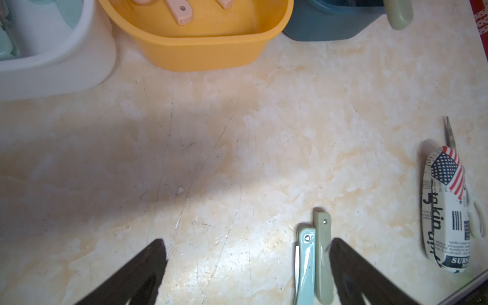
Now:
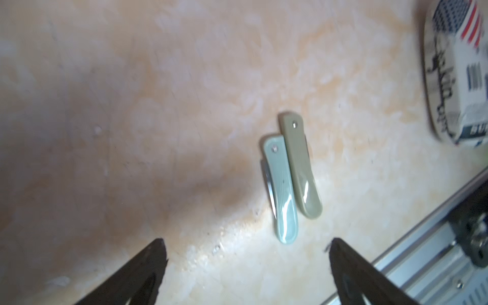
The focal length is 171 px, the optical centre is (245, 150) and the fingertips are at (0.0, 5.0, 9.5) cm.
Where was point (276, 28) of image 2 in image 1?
[323, 143]
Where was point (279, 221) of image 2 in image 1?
[298, 299]
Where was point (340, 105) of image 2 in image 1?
[358, 211]
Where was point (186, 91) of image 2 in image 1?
[252, 174]
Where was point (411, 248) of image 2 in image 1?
out of view
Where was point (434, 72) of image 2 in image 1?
[428, 204]
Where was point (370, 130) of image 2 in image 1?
[377, 237]
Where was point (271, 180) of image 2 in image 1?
[300, 263]
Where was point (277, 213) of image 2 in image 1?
[298, 292]
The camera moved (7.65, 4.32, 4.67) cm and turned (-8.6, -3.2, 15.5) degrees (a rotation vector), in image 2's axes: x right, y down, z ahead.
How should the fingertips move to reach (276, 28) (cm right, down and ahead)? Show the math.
Same point in image 1: (323, 143)
Lens distortion: small, but non-square pixels can throw off triangulation
Estimated depth ≈ 17.4 cm
Right of the camera ≈ 3.2 cm
Down from the camera ≈ -11.6 cm
From the fingertips = (right, down, depth) - fingertips = (3.2, -11.6, 17.4) - (0.0, 5.0, 9.5) = (3.2, -16.6, 7.9) cm
Between the fingers? no
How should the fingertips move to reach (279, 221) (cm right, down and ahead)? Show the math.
Same point in image 1: (298, 299)
Lens distortion: small
With the camera's turn undone = (298, 299) rotated by (8.6, 3.2, -15.5) degrees = (335, 243)
Shift in x = 335 - 279 = 56 px
Pixels from centre = 335 - 245 = 90 px
Depth = (focal length · move right - pixels from centre · move ahead) / shift = (171 · 7.65 - 90 · 4.67) / 56 = (1308.15 - 420.3) / 56 = 887.85 / 56 = 15.9 cm
Right of the camera ≈ 3.2 cm
Down from the camera ≈ 6.2 cm
From the fingertips = (right, down, depth) - fingertips = (3.2, 6.2, 15.9) - (0.0, 5.0, 9.5) = (3.2, 1.2, 6.4) cm
Between the fingers? no
